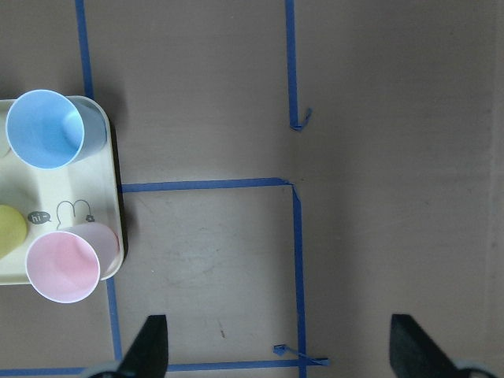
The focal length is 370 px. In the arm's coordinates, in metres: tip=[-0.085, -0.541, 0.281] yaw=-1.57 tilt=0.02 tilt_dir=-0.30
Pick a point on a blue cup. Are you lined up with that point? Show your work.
Blue cup: at (53, 130)
Going straight down, the gripper lands at: (264, 214)
Gap right in the picture ~ -0.242 m
Gap up in the picture ~ 0.105 m
Picture right, in the arm's axes = (cos(yaw), sin(yaw)) = (cos(-1.57), sin(-1.57)) = (0.001, -1.000)
Picture up, in the arm's axes = (-sin(yaw), cos(yaw)) = (1.000, 0.001)
Move = gap right * picture right + gap up * picture up = -0.242 * (0.001, -1.000) + 0.105 * (1.000, 0.001) = (0.105, 0.242) m
Goal = tip + move = (-0.085, -0.541) + (0.105, 0.242) = (0.020, -0.299) m
Length of the move = sqrt(0.105**2 + 0.242**2) = 0.264 m
Lined up (within 0.02 m)? 0.264 >= 0.02, so no
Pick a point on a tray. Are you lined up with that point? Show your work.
Tray: at (72, 194)
Going straight down, the gripper lands at: (264, 214)
Gap right in the picture ~ -0.236 m
Gap up in the picture ~ 0.028 m
Picture right, in the arm's axes = (cos(yaw), sin(yaw)) = (cos(-1.57), sin(-1.57)) = (0.001, -1.000)
Picture up, in the arm's axes = (-sin(yaw), cos(yaw)) = (1.000, 0.001)
Move = gap right * picture right + gap up * picture up = -0.236 * (0.001, -1.000) + 0.028 * (1.000, 0.001) = (0.028, 0.236) m
Goal = tip + move = (-0.085, -0.541) + (0.028, 0.236) = (-0.057, -0.305) m
Length of the move = sqrt(0.028**2 + 0.236**2) = 0.238 m
Lined up (within 0.02 m)? 0.238 >= 0.02, so no
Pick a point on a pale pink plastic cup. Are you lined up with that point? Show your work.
Pale pink plastic cup: at (67, 261)
Going straight down, the gripper lands at: (264, 214)
Gap right in the picture ~ -0.234 m
Gap up in the picture ~ -0.048 m
Picture right, in the arm's axes = (cos(yaw), sin(yaw)) = (cos(-1.57), sin(-1.57)) = (0.001, -1.000)
Picture up, in the arm's axes = (-sin(yaw), cos(yaw)) = (1.000, 0.001)
Move = gap right * picture right + gap up * picture up = -0.234 * (0.001, -1.000) + (-0.048) * (1.000, 0.001) = (-0.048, 0.234) m
Goal = tip + move = (-0.085, -0.541) + (-0.048, 0.234) = (-0.133, -0.307) m
Length of the move = sqrt((-0.048)**2 + 0.234**2) = 0.239 m
Lined up (within 0.02 m)? 0.239 >= 0.02, so no
